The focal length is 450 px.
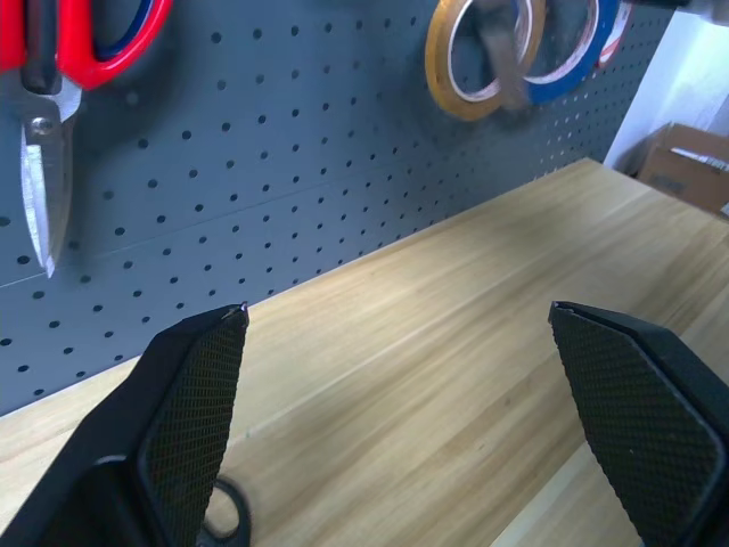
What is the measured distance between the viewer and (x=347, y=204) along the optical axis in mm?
355

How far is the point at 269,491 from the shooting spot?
25.8cm

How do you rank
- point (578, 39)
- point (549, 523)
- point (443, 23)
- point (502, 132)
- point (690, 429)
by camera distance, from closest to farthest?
point (690, 429)
point (549, 523)
point (443, 23)
point (578, 39)
point (502, 132)

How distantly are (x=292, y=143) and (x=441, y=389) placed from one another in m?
0.20

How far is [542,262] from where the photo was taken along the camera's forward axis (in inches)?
16.92

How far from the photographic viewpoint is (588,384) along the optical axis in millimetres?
90

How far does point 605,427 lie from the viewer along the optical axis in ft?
0.27

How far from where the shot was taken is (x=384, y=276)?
393mm

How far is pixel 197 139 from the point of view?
0.25m

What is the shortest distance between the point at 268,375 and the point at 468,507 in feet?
0.50

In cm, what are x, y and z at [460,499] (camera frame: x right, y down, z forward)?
(5.7, 13.2, 26.6)

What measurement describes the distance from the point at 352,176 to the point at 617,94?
422 mm

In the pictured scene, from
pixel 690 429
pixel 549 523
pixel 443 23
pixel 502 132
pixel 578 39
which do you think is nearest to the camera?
pixel 690 429

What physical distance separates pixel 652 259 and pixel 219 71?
17.20 inches

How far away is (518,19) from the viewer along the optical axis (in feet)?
1.06

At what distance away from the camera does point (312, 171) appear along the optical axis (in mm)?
313

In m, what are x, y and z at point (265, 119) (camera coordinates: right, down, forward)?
(-0.059, -0.094, 0.268)

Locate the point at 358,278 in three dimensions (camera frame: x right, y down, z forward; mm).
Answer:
(-6, 2, 387)

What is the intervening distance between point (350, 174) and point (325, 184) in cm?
2.2

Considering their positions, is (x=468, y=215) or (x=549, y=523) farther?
(x=468, y=215)

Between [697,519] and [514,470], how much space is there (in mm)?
241

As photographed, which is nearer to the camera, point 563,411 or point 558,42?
point 563,411

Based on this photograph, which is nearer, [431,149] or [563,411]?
[563,411]
